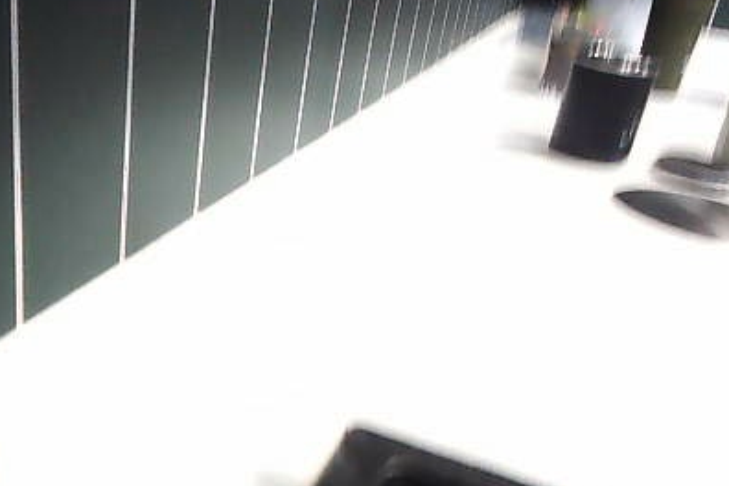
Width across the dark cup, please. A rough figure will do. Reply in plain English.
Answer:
The width across the dark cup works out to 0.08m.
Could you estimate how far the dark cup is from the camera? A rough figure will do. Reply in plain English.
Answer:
The camera sees the dark cup at a depth of 0.84m.
